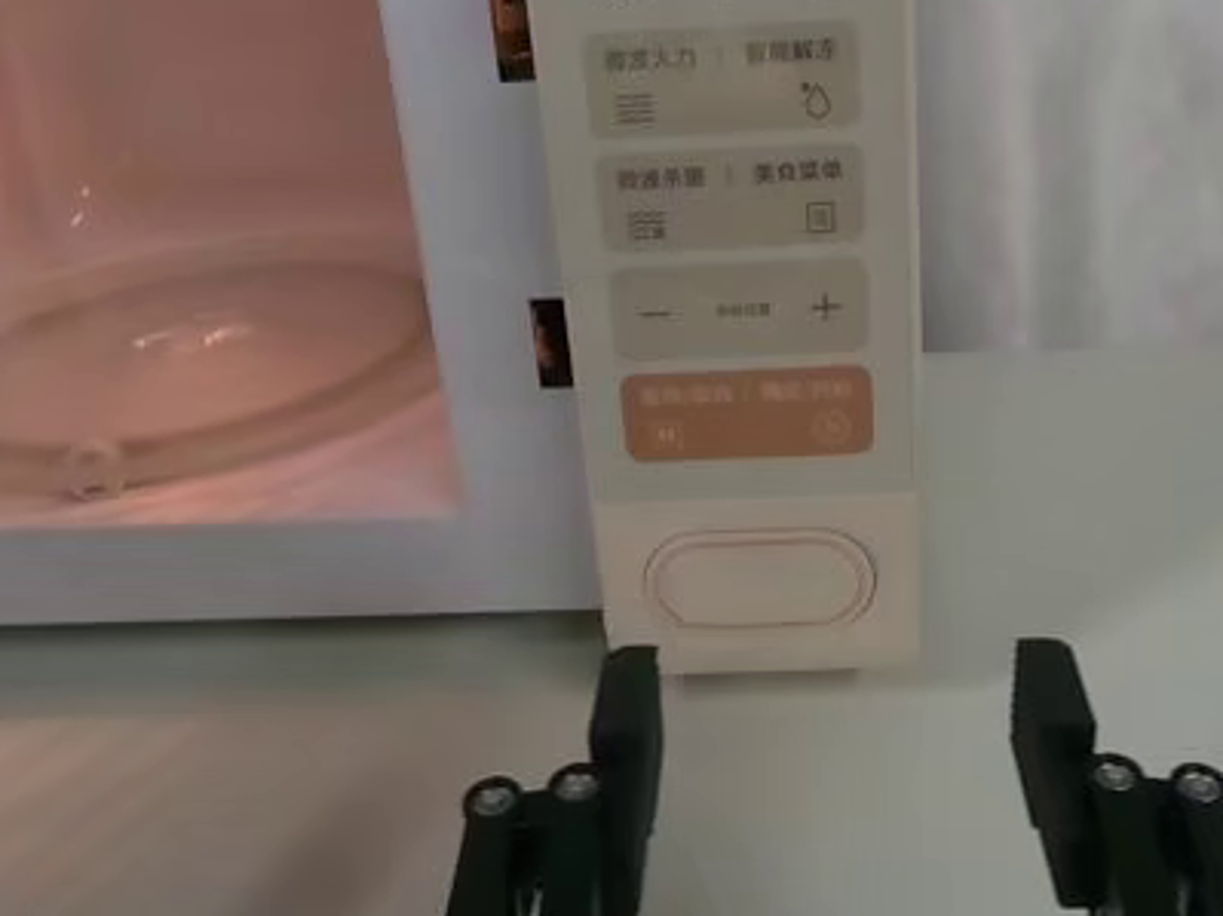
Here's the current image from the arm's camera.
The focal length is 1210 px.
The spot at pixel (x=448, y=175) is 14.8 centimetres above the tabletop.
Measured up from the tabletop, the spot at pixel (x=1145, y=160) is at 5.4 centimetres.
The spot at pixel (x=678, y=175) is 14.6 centimetres above the tabletop.
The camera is 21.9 centimetres above the tabletop.
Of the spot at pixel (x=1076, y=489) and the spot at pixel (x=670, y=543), the spot at pixel (x=670, y=543) is higher.
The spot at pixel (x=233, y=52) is 12.9 centimetres above the tabletop.
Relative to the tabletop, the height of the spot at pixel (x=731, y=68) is 16.9 centimetres.
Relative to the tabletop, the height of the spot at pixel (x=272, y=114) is 9.9 centimetres.
